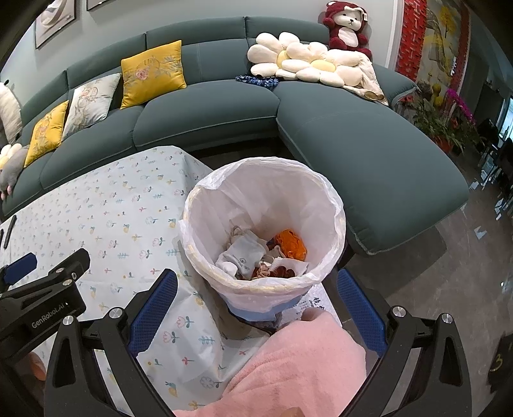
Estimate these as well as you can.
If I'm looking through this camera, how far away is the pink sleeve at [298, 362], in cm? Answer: around 14.8 centimetres
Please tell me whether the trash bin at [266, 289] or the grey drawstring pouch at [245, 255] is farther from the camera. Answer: the grey drawstring pouch
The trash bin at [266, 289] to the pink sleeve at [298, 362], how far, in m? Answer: around 0.098 metres
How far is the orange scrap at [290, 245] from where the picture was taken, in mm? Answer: around 450 millimetres
